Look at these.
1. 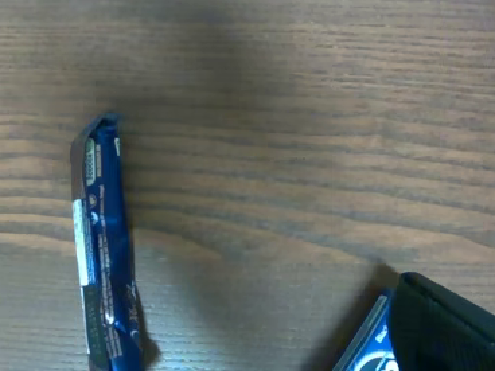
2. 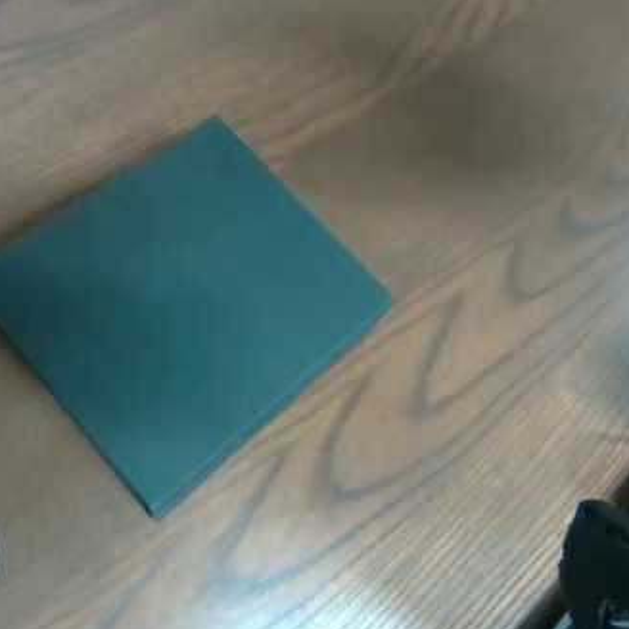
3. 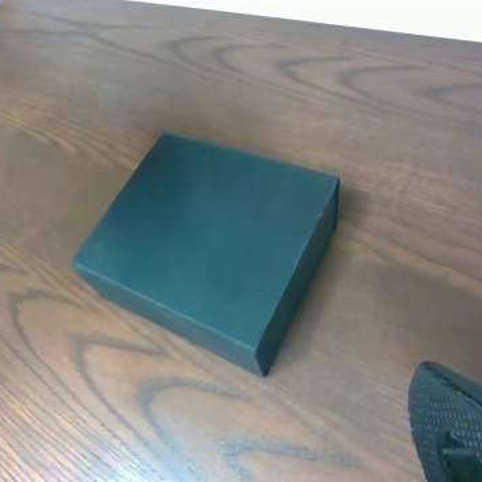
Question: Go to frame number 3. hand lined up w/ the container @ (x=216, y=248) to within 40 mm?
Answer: no

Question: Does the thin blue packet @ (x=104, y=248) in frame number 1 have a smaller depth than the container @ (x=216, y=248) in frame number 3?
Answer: yes

